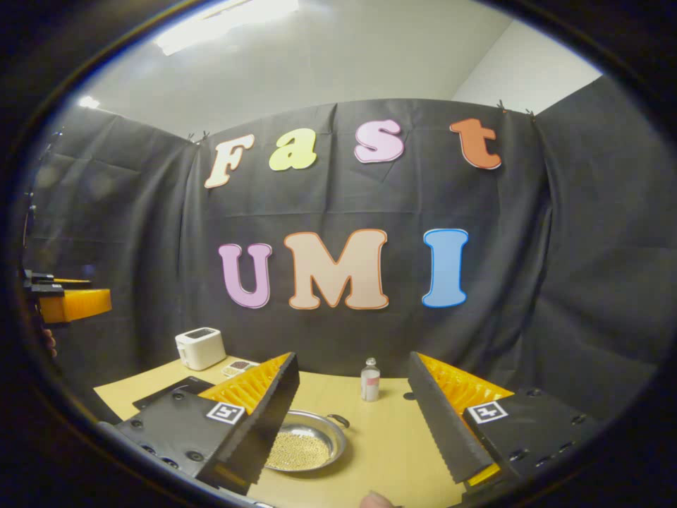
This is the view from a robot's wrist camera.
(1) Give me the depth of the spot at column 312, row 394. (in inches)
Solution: 26.1 in
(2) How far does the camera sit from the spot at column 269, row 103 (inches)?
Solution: 35.9 in
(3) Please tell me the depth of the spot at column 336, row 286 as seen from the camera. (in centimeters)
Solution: 78.8 cm
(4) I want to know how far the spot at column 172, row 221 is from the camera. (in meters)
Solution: 0.885 m
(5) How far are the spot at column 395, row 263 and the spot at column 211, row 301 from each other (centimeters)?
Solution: 81.9 cm
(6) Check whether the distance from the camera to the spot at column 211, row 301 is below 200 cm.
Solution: yes
